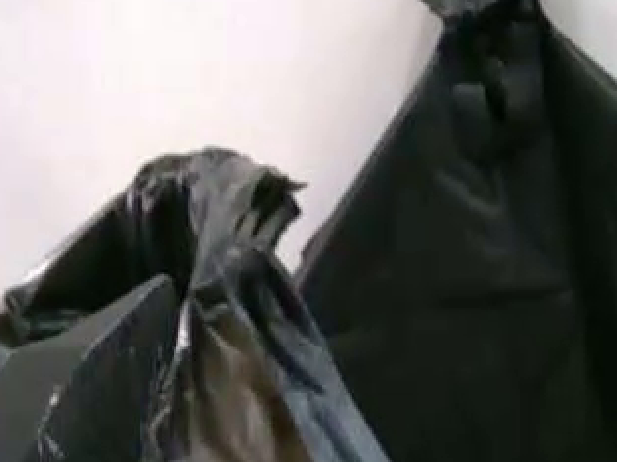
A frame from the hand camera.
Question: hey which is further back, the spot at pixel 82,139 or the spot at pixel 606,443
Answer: The spot at pixel 82,139.

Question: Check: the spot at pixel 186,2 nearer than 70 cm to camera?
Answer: Yes.

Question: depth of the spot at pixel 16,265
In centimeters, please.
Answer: 54 cm.

